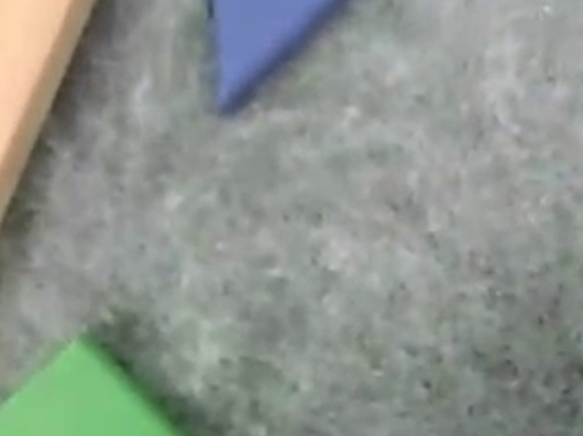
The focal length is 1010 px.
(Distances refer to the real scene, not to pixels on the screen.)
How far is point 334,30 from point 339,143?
0.014 m

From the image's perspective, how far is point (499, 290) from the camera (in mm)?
131

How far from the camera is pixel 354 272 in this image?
13.0cm

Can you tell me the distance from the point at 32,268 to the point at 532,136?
0.217ft

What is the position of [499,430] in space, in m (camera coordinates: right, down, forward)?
(0.027, 0.028, 0.129)

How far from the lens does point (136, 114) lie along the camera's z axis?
0.427 ft

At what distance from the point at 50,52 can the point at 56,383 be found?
0.127ft

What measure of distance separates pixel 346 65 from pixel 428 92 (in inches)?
0.44

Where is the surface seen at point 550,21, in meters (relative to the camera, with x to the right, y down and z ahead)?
(0.034, -0.026, 0.134)

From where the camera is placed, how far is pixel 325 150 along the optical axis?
13.1 cm

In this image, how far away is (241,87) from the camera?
12.6cm

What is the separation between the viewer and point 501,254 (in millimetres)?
131

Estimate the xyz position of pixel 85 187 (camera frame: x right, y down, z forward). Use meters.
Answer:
(-0.025, -0.004, 0.129)

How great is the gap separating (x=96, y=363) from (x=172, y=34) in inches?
1.66

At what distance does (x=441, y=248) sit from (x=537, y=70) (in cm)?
2.7

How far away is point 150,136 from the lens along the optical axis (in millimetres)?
130

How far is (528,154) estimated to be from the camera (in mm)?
132

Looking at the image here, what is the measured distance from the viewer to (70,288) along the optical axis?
5.07 inches
